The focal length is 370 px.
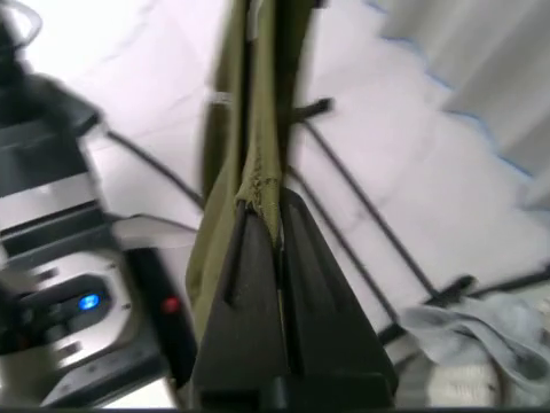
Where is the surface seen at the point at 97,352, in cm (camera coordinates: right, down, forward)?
(-23.1, 19.1, 46.2)

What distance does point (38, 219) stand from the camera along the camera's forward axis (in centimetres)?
52.3

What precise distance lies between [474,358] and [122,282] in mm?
547

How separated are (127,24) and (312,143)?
0.85m

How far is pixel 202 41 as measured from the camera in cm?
139.3

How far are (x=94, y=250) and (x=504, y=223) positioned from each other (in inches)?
48.03

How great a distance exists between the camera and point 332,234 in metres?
1.12

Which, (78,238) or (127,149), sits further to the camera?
(127,149)

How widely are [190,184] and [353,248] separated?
52.5cm

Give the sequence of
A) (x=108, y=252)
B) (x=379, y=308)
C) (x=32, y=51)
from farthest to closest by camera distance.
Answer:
(x=32, y=51), (x=379, y=308), (x=108, y=252)

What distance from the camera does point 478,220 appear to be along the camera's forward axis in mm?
1231

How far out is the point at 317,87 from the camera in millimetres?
1372

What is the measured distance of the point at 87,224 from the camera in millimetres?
546

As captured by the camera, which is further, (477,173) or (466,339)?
(477,173)

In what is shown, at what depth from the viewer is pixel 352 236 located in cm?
113.5

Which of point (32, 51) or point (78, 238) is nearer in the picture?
point (78, 238)

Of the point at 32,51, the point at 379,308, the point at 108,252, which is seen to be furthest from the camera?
the point at 32,51

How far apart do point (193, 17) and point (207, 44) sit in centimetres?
15.4

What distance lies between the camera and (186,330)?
731 millimetres

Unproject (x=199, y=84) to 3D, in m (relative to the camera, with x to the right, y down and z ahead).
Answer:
(-0.270, -0.436, 1.302)

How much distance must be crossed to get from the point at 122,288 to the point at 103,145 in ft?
2.58

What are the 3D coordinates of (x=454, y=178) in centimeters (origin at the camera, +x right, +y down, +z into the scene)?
(58.7, -9.3, 128.8)

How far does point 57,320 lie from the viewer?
1.576 ft
